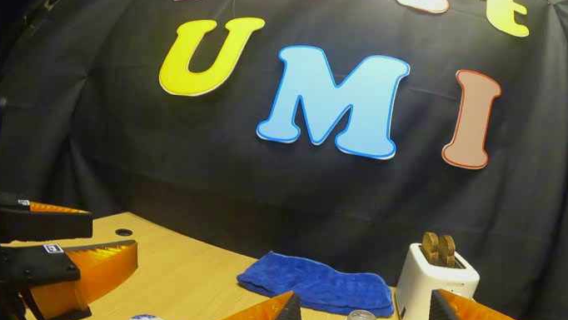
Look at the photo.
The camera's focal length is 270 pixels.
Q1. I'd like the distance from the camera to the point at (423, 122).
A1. roughly 568 mm

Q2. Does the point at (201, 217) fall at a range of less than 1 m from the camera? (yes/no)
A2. yes

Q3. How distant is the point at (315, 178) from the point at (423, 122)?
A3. roughly 305 mm

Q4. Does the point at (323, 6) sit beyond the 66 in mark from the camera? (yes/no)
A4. no

